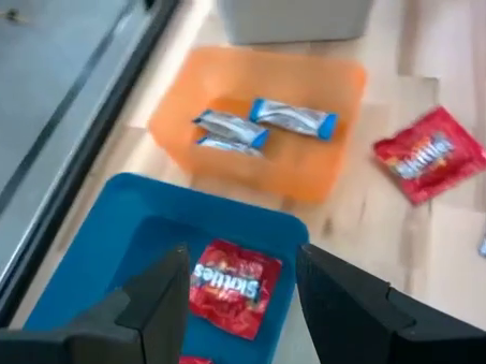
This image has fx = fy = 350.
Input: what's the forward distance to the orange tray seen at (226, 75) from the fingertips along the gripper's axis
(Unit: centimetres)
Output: About 32.3 centimetres
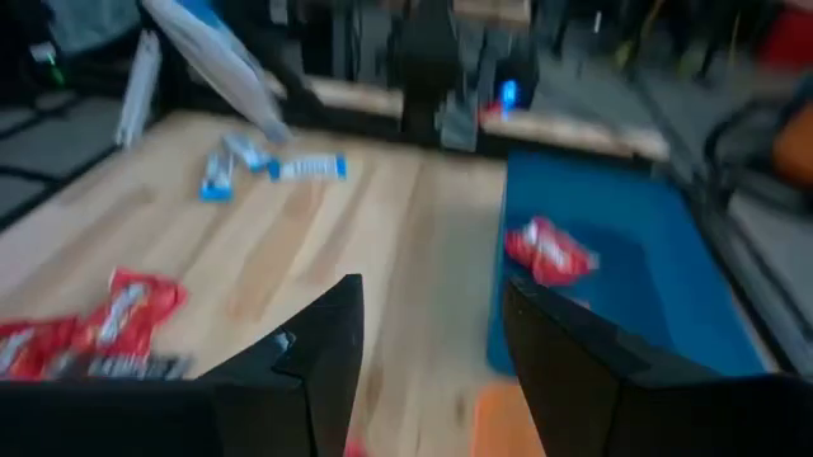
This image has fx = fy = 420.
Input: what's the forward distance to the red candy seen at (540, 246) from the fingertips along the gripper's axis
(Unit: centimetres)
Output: About 29.3 centimetres
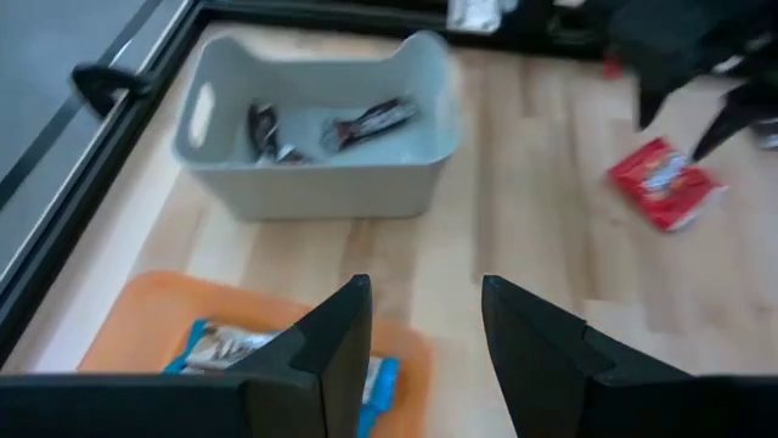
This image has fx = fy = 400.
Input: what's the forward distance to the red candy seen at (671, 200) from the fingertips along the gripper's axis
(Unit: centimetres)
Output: About 23.0 centimetres
